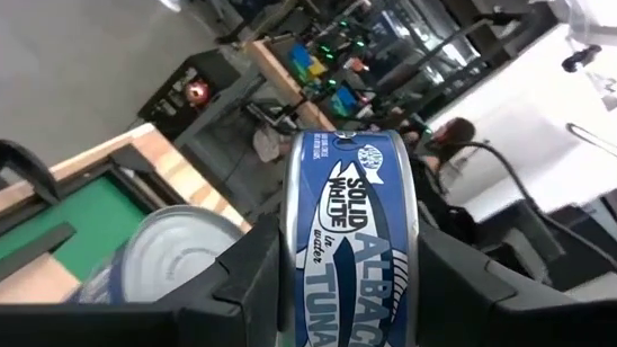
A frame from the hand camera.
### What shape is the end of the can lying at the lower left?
Its end is round.

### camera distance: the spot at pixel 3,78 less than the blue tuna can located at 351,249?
No

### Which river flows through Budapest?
The Danube

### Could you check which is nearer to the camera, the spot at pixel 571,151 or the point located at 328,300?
The point located at 328,300

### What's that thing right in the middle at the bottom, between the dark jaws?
It's a can of solid white albacore tuna in water.

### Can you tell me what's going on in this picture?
A gripper's dark jaws are around a blue can in a tilted view of a cluttered workspace, with another can beside a green surface and a person in the background.

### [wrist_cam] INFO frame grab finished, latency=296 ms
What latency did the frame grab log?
296 ms

